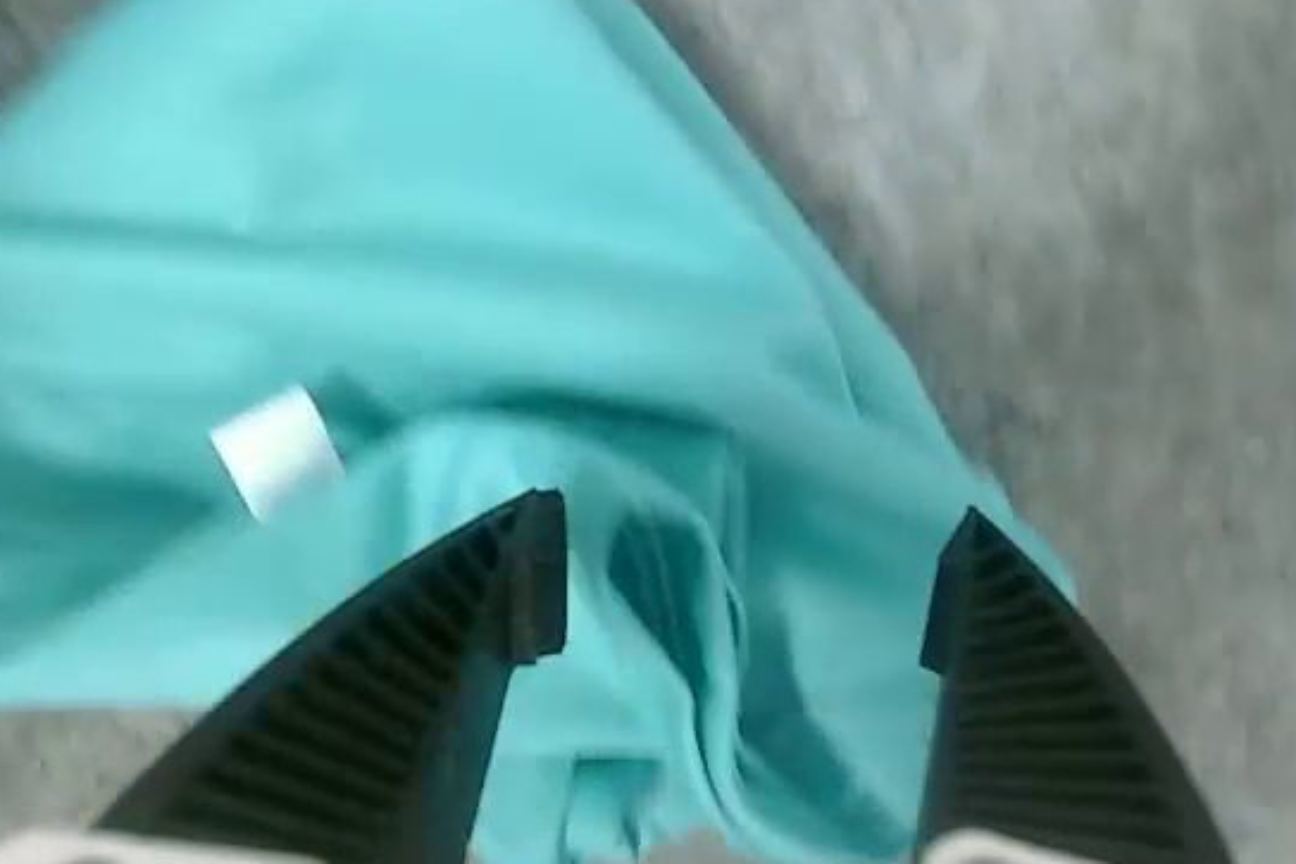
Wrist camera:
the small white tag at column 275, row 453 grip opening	0.7 in
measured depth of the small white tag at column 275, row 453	6.3 in
